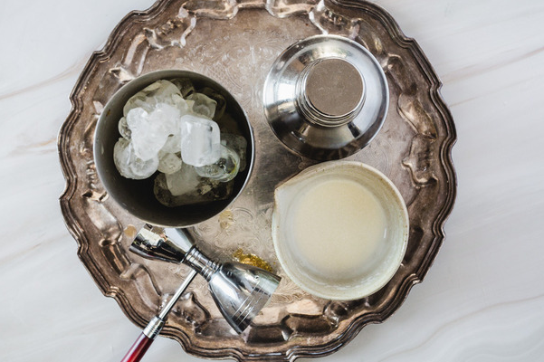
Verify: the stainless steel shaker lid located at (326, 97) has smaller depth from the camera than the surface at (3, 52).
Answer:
yes
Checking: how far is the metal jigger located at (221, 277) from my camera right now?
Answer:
about 38.5 cm
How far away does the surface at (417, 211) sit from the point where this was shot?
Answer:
about 41.7 cm
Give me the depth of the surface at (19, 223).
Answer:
about 44.0 cm
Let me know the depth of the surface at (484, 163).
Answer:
about 44.1 cm
